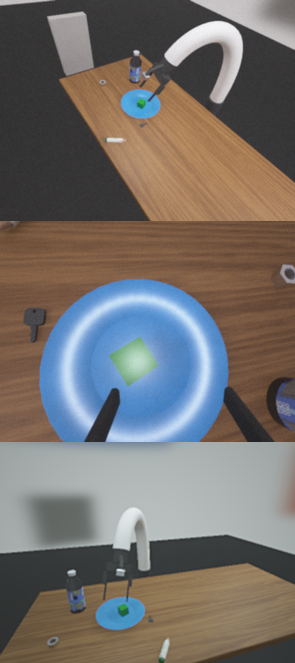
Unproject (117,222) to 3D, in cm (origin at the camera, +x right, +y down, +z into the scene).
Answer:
(-4.2, -15.9, 22.1)

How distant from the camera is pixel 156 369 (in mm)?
179

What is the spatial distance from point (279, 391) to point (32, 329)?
0.308 meters

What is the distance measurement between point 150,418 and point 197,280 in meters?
0.195

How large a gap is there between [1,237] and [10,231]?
0.014 metres

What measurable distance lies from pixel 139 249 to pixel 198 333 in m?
0.147

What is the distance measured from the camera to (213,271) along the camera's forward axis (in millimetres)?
218

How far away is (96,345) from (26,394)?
0.276ft

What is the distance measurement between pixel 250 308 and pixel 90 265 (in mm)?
240

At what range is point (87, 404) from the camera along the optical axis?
163mm

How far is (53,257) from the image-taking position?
204 millimetres

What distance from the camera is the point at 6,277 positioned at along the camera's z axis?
0.194m

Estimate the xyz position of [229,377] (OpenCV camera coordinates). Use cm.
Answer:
(11.2, 6.2, 18.7)

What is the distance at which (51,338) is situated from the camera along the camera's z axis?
16.8 cm

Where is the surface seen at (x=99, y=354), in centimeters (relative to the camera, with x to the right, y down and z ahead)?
(-5.4, 2.8, 17.9)

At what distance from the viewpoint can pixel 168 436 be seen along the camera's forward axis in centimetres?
15.8

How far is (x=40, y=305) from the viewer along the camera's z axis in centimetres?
19.0

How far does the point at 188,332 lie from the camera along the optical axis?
18.7cm
